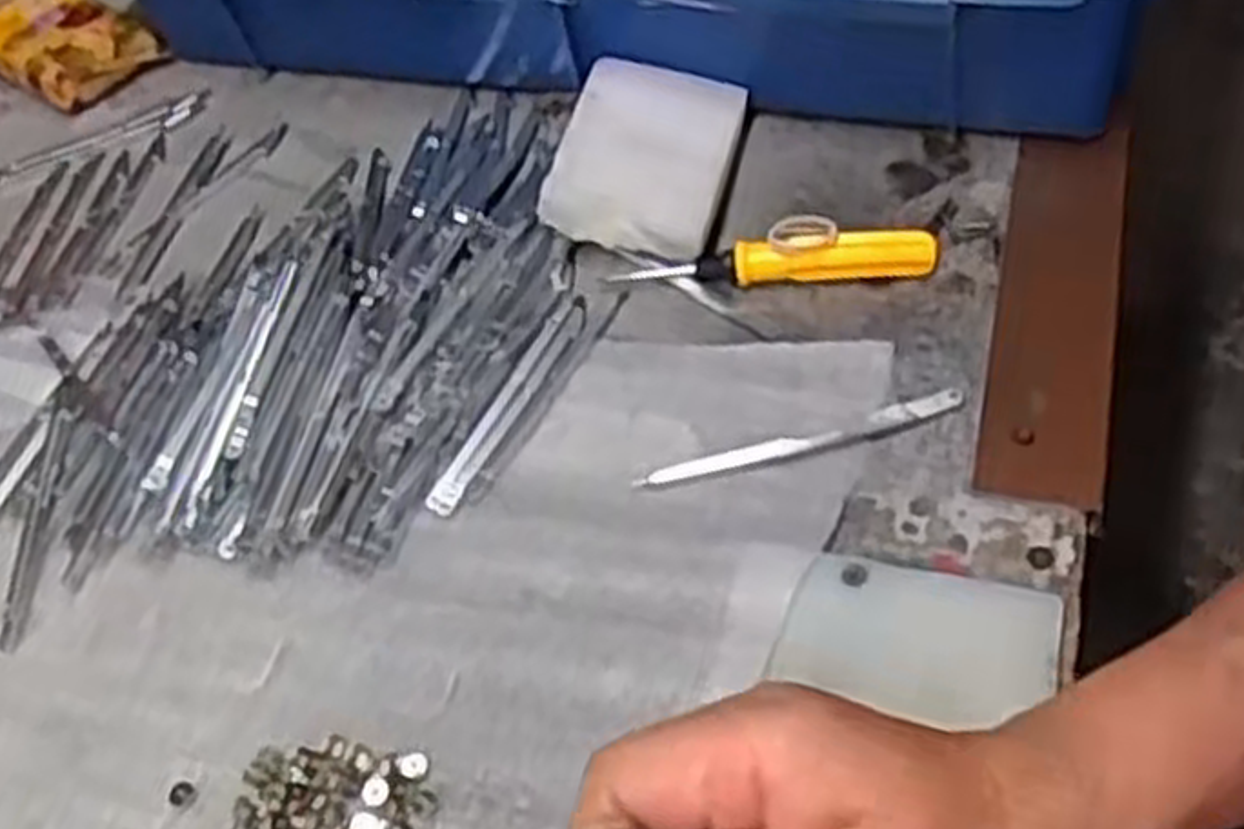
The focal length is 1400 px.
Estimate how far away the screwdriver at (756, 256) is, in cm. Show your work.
Edge pixels: (611, 278), (940, 256)
Physical size parallel to the image plane ≈ 11.7 cm
Size in pixels = √((940 - 611)² + (278 - 256)²) = 330 px
Depth = focal length · physical size / size in pixels = 1400 · 11.7 / 330 = 49.6 cm
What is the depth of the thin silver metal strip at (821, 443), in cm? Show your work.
Edge pixels: (639, 489), (963, 401)
Physical size parallel to the image plane ≈ 10.8 cm
Size in pixels = √((963 - 639)² + (489 - 401)²) = 336 px
Depth = focal length · physical size / size in pixels = 1400 · 10.8 / 336 = 45.0 cm
